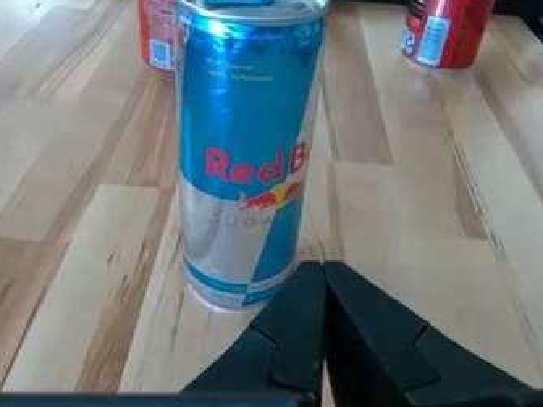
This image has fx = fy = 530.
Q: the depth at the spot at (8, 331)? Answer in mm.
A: 224
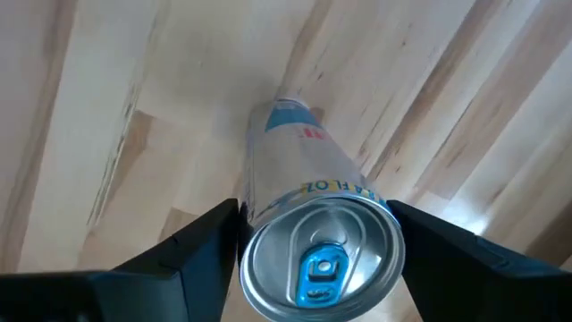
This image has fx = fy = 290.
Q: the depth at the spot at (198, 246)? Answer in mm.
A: 68
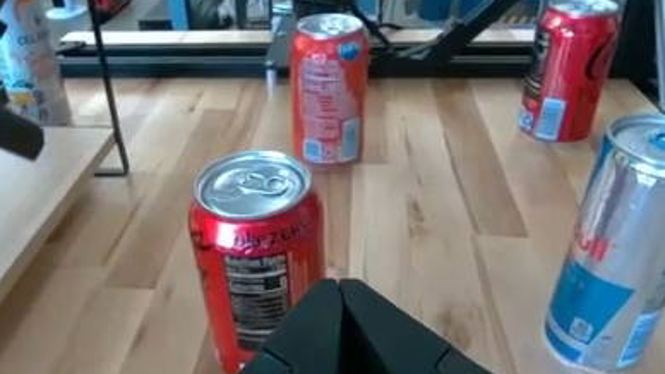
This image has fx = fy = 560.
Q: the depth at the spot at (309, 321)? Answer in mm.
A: 83
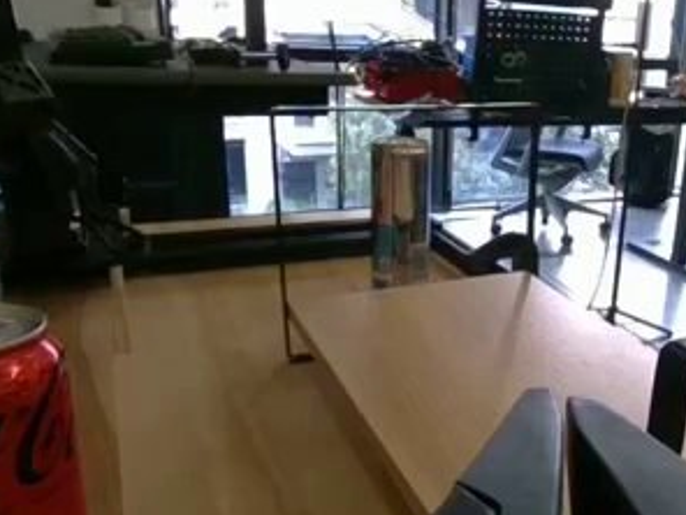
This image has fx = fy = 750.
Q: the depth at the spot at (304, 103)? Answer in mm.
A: 1220
